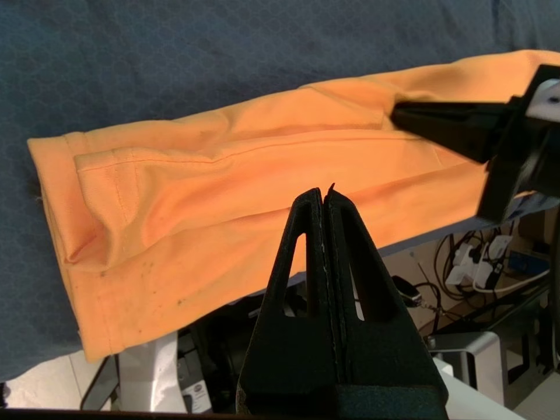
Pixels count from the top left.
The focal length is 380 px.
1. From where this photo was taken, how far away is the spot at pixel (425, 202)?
0.308 m
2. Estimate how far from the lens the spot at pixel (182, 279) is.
0.217 m
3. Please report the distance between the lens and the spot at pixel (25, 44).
0.162 m
